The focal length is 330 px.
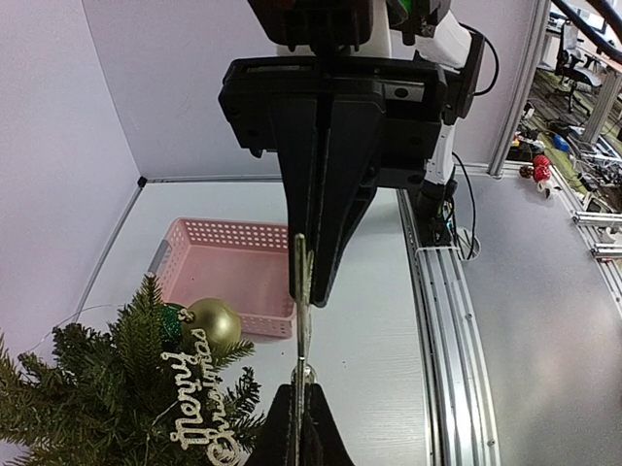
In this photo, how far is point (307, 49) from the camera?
0.459 feet

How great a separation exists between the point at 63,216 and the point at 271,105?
2.252 ft

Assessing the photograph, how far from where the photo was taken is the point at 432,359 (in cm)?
52.3

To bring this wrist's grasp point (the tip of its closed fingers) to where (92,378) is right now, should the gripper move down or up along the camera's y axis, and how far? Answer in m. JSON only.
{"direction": "down", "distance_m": 0.049}

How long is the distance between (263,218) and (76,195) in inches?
17.76

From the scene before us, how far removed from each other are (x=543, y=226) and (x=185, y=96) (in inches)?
38.28

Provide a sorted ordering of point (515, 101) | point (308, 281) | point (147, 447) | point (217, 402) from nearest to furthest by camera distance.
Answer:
1. point (308, 281)
2. point (147, 447)
3. point (217, 402)
4. point (515, 101)

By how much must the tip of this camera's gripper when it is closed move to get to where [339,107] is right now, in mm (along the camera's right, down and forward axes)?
(15, -98, 26)

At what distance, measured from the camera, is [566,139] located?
8.369ft

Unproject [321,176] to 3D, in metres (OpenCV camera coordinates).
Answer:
(0.007, -0.020, 0.126)

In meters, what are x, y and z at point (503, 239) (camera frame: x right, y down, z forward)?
(0.478, 0.028, 0.685)

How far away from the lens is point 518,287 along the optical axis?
59.3 centimetres

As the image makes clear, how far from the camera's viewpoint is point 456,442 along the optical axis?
410 mm

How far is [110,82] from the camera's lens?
694 millimetres

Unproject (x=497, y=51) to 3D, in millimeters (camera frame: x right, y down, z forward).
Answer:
(455, -410, 604)

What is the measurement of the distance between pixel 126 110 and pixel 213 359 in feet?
2.512

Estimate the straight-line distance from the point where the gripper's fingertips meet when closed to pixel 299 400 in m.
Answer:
0.013

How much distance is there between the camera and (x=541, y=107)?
3.050m

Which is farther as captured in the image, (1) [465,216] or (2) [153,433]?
(1) [465,216]

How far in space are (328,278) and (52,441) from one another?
0.705 ft

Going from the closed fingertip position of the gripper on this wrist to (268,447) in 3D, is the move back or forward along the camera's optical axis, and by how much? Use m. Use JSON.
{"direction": "back", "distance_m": 0.032}

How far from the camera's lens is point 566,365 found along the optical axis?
0.462 meters

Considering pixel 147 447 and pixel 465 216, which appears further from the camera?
pixel 465 216

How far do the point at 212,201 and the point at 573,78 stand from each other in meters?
4.459

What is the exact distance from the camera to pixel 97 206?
28.15 inches

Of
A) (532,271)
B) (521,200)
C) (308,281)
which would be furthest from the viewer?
(521,200)

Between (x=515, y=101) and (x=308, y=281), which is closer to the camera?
(x=308, y=281)
